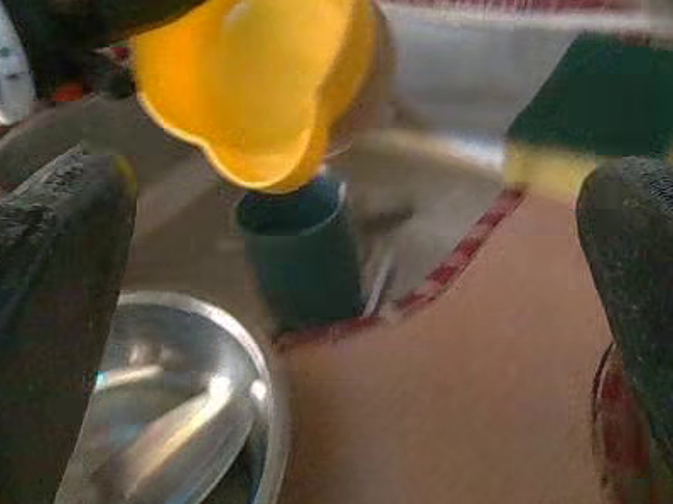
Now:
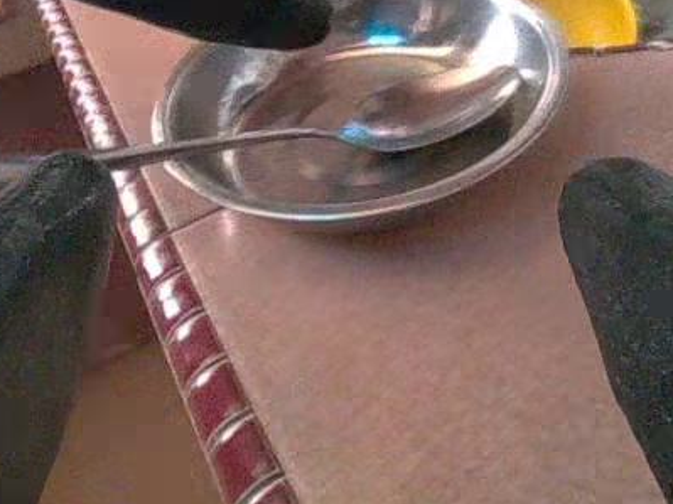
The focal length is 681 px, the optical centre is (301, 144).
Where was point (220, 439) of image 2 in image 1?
out of view
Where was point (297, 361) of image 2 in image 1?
out of view
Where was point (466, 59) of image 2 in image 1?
[204, 382]
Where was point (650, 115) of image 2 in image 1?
[390, 413]
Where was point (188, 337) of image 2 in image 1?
out of view
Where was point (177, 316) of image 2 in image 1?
out of view
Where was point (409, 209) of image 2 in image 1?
out of view
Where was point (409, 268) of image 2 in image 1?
out of view
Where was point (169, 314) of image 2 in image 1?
out of view
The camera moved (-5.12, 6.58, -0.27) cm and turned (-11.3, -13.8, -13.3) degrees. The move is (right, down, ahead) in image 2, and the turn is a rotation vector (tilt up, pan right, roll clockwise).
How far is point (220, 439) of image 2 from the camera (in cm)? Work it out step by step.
Same point in image 1: out of view, so can't triangulate
Estimated depth ≈ 17.8 cm
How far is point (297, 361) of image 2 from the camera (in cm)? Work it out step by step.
Same point in image 1: out of view, so can't triangulate
Estimated depth ≈ 18.8 cm
